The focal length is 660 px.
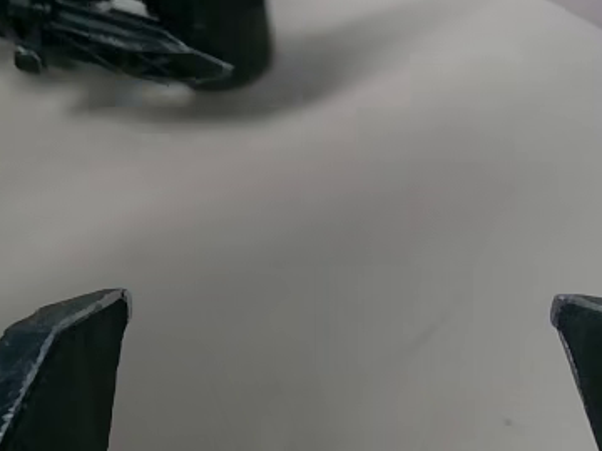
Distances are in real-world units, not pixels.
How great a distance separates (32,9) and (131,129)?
6.0cm

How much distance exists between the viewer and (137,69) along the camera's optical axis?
0.890ft

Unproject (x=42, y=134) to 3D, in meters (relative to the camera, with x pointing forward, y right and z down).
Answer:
(0.279, -0.109, -0.038)

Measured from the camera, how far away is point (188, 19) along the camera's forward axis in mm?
256

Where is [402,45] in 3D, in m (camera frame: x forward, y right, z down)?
(0.316, 0.048, -0.086)

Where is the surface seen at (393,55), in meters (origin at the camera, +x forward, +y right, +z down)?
(0.310, 0.044, -0.079)

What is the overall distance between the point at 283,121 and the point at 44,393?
0.725ft

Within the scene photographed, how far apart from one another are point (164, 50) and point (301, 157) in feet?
0.225

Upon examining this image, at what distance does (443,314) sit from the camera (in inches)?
8.46

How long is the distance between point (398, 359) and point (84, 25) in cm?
18.1

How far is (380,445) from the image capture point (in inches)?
7.40

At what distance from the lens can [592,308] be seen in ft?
0.301

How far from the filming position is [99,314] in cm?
8.7

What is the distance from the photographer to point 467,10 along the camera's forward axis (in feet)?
1.107

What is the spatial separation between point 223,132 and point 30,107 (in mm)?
89

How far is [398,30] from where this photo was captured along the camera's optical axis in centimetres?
32.4

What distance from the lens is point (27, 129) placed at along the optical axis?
282 mm

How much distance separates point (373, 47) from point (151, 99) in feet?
0.350
